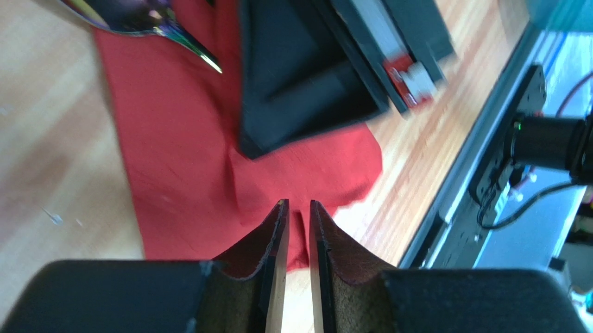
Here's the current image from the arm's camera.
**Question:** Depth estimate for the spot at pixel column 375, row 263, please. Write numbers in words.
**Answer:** Seven centimetres

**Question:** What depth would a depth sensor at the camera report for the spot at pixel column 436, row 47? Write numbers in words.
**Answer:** Nine centimetres

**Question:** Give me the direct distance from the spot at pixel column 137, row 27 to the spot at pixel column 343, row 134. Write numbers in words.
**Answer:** Thirteen centimetres

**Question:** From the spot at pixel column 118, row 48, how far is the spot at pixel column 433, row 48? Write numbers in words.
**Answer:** Twelve centimetres

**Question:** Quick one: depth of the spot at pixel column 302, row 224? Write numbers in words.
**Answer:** Twenty centimetres

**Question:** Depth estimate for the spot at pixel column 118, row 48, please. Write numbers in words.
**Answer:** Twelve centimetres

